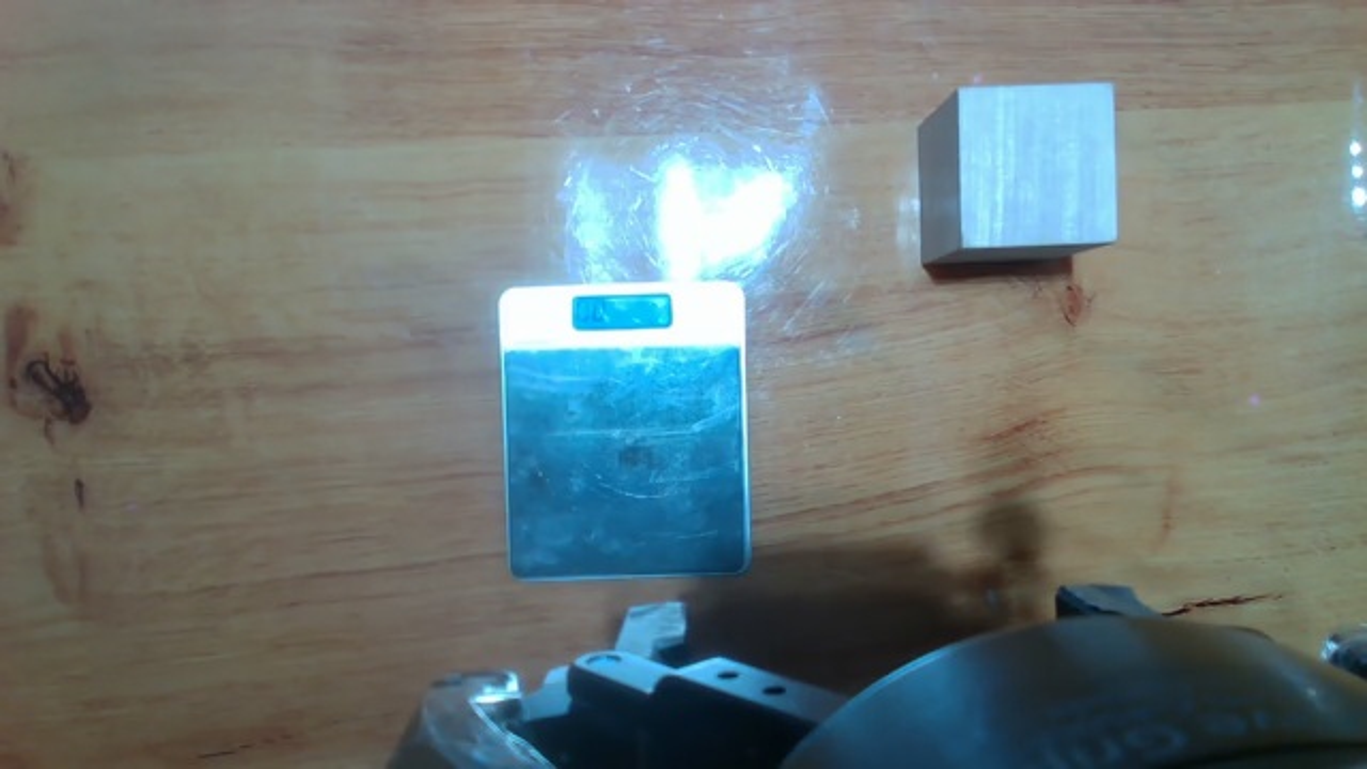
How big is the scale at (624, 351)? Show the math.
Actual size ≈ 12.5 cm
Opposite edges: (621, 284), (630, 574)
Size in the image = √((630 - 621)² + (574 - 284)²) = 290 px
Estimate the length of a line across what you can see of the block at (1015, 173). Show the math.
Actual size ≈ 7.7 cm
Opposite edges: (919, 176), (1115, 170)
Size in the image = √((1115 - 919)² + (176 - 170)²) = 196 px
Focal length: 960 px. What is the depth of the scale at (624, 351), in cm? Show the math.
Depth = focal length · actual size / size in the image = 960 · 12.5 / 290 = 41.4 cm
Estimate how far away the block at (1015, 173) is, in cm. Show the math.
Depth = focal length · actual size / size in the image = 960 · 7.7 / 196 = 37.7 cm
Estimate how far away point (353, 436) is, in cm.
42.5
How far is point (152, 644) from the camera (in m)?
0.427
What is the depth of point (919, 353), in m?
0.424
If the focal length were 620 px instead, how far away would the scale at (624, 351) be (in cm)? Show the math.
Depth = focal length · actual size / size in the image = 620 · 12.5 / 290 = 26.7 cm
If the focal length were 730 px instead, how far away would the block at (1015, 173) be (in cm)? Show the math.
Depth = focal length · actual size / size in the image = 730 · 7.7 / 196 = 28.7 cm
